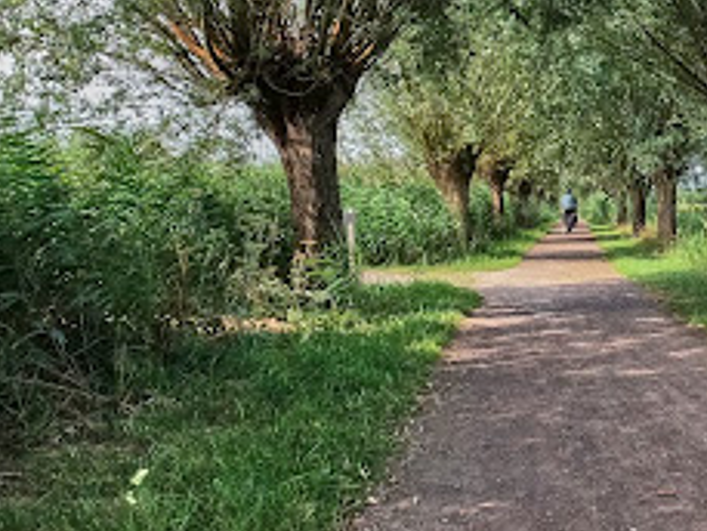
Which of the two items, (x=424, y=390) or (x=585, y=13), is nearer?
(x=424, y=390)

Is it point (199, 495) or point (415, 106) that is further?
point (415, 106)

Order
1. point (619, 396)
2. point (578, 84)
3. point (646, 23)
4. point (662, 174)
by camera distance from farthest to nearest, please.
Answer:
point (662, 174)
point (578, 84)
point (646, 23)
point (619, 396)

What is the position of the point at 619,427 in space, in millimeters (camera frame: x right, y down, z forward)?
(1672, 1025, 4681)

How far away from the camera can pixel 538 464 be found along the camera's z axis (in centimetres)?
421

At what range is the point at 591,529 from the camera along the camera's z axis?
331 centimetres

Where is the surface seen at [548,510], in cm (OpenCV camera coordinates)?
(92, 114, 358)

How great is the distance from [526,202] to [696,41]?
33.4 metres

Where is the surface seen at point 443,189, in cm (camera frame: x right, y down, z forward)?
(304, -244, 2490)

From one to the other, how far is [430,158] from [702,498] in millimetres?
21881

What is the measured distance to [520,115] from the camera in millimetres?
20751

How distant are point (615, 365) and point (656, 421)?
1.70m

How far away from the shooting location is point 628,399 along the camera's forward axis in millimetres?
5292

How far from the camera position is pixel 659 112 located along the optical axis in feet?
53.2

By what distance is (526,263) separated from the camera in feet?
62.1

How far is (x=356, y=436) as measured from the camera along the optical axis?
4.60 meters

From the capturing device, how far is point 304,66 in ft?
31.0

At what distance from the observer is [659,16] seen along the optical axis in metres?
9.02

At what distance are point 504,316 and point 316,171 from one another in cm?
300

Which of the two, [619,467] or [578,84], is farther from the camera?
[578,84]

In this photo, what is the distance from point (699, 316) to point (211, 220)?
5606 mm

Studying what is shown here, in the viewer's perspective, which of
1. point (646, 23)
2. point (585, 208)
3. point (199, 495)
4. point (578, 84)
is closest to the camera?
point (199, 495)

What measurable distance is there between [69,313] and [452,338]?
3.71 meters
